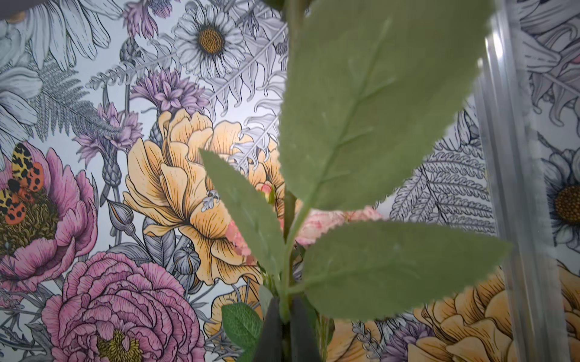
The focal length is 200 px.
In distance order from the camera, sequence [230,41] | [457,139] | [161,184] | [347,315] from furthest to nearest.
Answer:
1. [161,184]
2. [230,41]
3. [457,139]
4. [347,315]

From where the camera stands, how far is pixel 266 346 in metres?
0.066

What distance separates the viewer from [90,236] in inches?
15.62

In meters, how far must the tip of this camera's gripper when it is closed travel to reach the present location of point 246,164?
0.286

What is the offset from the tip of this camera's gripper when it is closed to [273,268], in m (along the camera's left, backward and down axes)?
(0.005, 0.021, -0.024)

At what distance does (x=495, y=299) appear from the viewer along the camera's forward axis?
0.337 metres

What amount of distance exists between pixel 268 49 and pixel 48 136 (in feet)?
1.467

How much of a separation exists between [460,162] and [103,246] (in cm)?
65.5

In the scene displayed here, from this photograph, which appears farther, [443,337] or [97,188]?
[97,188]

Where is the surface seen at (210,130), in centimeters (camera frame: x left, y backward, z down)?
(13.2, -36.1, -9.7)

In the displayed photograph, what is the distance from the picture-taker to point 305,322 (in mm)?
76

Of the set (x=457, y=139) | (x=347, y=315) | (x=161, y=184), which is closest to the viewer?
(x=347, y=315)

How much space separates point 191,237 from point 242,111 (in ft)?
0.769

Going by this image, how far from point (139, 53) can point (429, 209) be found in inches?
22.09

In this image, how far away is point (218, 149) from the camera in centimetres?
36.1

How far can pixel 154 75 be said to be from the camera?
363mm

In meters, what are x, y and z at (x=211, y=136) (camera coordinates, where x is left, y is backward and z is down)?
(0.130, -0.361, -0.087)

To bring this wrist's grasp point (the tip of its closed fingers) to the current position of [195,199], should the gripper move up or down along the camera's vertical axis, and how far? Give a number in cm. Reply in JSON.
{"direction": "up", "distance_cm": 3.3}

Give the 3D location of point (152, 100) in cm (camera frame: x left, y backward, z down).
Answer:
(23.9, -36.7, -14.9)

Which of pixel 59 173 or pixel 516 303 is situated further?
pixel 59 173

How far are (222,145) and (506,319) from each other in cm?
55.6

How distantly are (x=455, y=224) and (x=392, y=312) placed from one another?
347mm

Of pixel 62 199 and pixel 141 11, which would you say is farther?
pixel 62 199

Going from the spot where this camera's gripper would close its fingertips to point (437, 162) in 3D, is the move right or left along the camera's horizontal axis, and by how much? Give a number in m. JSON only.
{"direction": "right", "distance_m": 0.244}

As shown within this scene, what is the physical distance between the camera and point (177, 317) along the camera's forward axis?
39.1 centimetres

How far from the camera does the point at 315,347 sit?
0.065m

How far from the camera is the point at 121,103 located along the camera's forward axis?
1.223 ft
